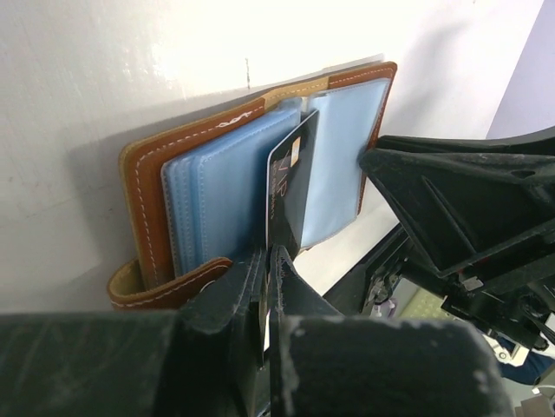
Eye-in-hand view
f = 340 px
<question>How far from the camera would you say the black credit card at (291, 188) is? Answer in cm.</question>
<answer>15 cm.</answer>
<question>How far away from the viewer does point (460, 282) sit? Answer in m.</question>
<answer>0.19 m.</answer>
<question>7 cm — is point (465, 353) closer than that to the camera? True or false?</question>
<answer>True.</answer>
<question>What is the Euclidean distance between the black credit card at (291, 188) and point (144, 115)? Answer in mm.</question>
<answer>70 mm.</answer>
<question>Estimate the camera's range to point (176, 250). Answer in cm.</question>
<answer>12 cm.</answer>
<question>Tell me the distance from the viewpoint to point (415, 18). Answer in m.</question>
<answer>0.19 m.</answer>
